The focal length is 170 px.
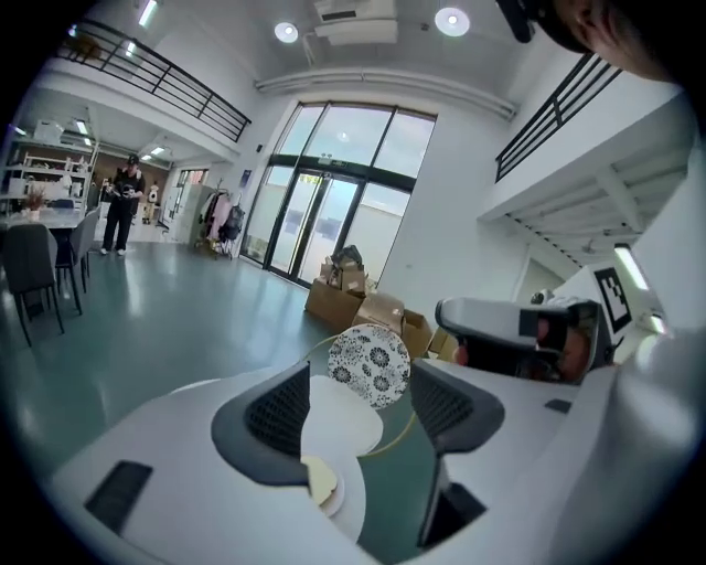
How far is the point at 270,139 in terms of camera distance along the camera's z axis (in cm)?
297.9

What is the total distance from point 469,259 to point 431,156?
6.236ft

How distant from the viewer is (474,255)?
235.6cm

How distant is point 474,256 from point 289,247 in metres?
3.534

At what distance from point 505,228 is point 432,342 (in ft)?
7.525

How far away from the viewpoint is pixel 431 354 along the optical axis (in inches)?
98.55

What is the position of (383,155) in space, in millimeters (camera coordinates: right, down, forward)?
(546, -2458, 2775)

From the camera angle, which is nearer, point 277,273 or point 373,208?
point 373,208

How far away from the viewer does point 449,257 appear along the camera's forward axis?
2.468 m

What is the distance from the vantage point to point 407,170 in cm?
270.2

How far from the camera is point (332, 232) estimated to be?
317.2 cm

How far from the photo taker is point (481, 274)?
7.714 ft

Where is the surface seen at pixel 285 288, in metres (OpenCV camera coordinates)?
(-1.349, 0.154, 3.050)

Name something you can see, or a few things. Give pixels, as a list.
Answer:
- bread (321, 483)

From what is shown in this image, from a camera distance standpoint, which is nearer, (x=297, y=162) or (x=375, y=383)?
(x=375, y=383)

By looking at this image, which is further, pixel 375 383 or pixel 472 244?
pixel 472 244

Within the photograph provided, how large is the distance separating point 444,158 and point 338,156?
81.82 inches

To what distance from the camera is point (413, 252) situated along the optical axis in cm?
260.7
